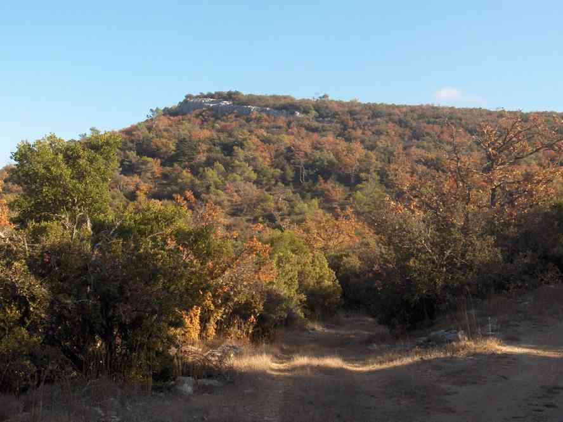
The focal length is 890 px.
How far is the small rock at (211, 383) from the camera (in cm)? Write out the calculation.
Opposite edges: (197, 382), (222, 383)
Actual size ~ 38.0 cm
Size in the image = sqrt((222 - 197)**2 + (383 - 382)**2) = 25 px
Distance = focal length * actual size / size in the image = 890 * 38.0 / 25 = 1352.8 cm
